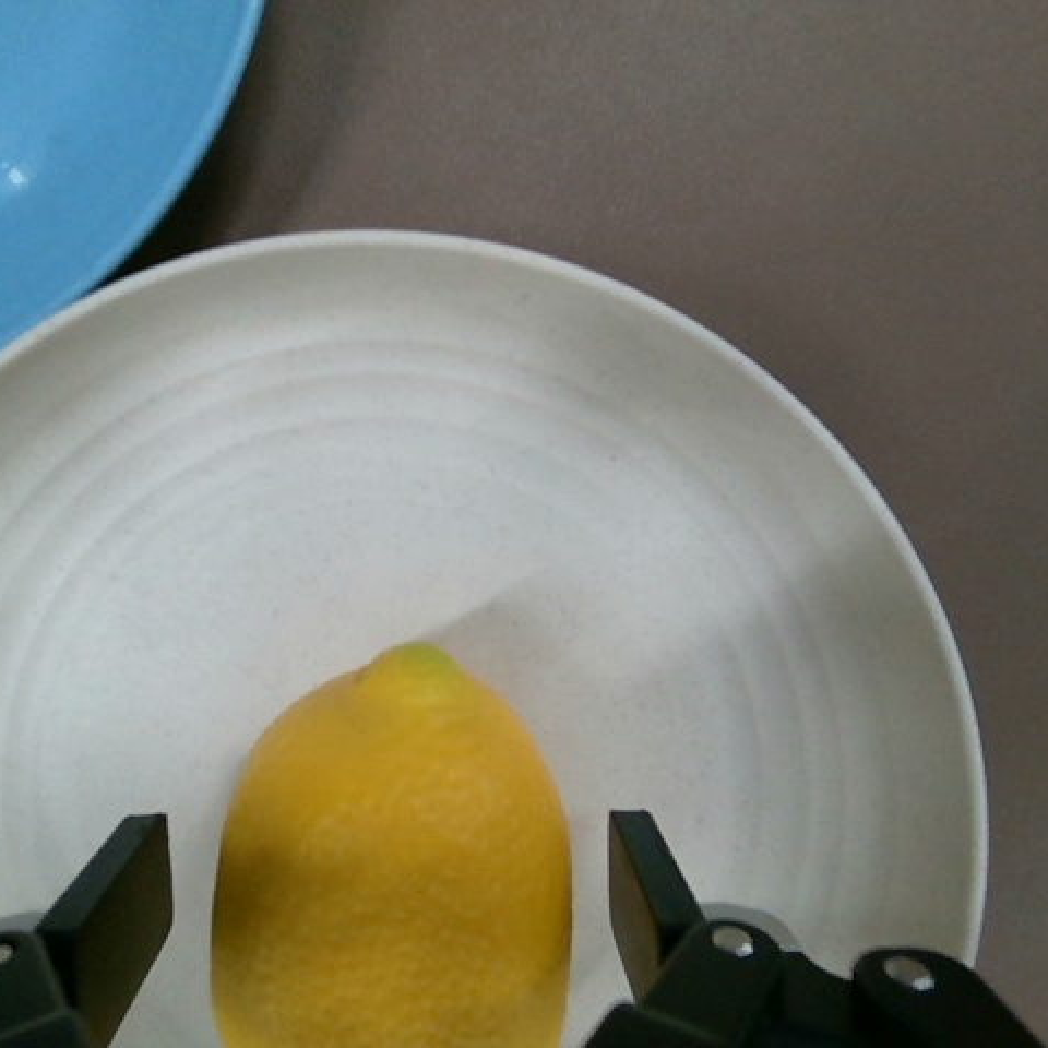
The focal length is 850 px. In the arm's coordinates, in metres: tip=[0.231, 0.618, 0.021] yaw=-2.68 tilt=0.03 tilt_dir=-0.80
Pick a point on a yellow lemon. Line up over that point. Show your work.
Yellow lemon: pixel (391, 878)
Spot straight below the gripper: (388, 834)
Gap right in the picture ≈ 0.004 m
Gap up in the picture ≈ 0.012 m, ignoring height (the point only appears below the landing spot because of the viewpoint)
Picture right, in the arm's axes = (cos(yaw), sin(yaw)) = (cos(-2.68), sin(-2.68)) = (-0.895, -0.445)
Picture up, in the arm's axes = (-sin(yaw), cos(yaw)) = (0.445, -0.895)
Move = gap right × picture right + gap up × picture up = 0.004 × (-0.895, -0.445) + 0.012 × (0.445, -0.895) = (0.002, -0.013) m
Target = tip + move = (0.231, 0.618) + (0.002, -0.013) = (0.233, 0.605) m
Length of the move = √(0.002² + (-0.013)²) = 0.013 m
Lined up to begin with (within 0.02 m)? 0.013 < 0.02, so yes
